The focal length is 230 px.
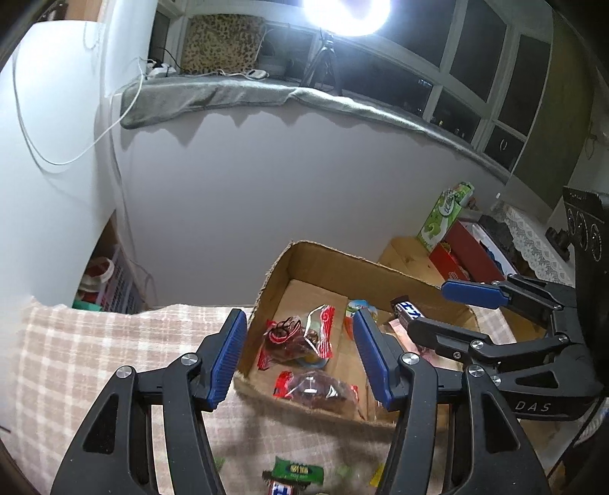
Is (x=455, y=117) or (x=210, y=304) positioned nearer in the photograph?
(x=210, y=304)

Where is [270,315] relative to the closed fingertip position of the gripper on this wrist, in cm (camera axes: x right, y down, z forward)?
(-3.1, 3.0, 10.8)

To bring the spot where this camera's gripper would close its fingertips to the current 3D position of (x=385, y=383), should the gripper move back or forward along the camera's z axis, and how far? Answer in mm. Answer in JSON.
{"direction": "back", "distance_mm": 61}

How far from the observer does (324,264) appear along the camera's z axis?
0.911 feet

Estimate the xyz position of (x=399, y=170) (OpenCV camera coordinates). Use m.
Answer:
(0.316, -0.266, 0.667)

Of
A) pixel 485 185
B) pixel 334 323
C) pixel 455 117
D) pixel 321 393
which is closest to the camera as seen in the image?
pixel 321 393

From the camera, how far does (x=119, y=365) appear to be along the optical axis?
167 millimetres

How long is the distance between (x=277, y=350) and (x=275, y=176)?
49.0 centimetres

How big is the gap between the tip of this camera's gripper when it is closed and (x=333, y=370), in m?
0.13

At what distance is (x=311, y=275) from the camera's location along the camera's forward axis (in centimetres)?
29.1

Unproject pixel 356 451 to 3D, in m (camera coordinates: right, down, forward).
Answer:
(0.055, 0.193, 0.163)

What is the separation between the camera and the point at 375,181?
2.235 ft

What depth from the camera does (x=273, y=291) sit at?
0.779ft

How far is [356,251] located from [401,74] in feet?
3.93

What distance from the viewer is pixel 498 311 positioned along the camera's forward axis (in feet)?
1.12

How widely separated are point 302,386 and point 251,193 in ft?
1.76

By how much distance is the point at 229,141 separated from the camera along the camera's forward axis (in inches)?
19.58

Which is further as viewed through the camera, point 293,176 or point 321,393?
point 293,176

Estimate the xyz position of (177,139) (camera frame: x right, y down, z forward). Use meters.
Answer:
(-0.292, -0.270, 0.454)

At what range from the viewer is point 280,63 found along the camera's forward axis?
2.643 ft

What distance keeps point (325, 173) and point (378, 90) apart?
100.0cm

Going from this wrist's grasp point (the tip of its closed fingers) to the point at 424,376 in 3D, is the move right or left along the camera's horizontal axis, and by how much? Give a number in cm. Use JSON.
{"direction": "right", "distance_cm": 4.3}

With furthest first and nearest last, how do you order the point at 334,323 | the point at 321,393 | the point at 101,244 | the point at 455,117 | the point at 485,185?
the point at 455,117
the point at 485,185
the point at 101,244
the point at 334,323
the point at 321,393

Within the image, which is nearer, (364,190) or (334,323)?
(334,323)

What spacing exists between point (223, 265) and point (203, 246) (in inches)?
4.32

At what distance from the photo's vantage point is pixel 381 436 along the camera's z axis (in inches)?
6.95

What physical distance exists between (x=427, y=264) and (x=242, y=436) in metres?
0.86
